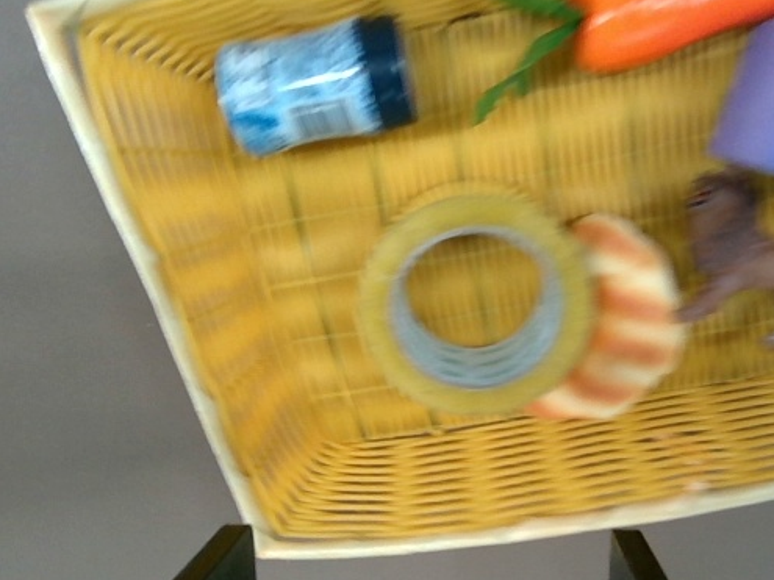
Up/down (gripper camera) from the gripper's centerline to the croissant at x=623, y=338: Up
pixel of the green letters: Can't see any green letters
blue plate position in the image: Not in view
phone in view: 0
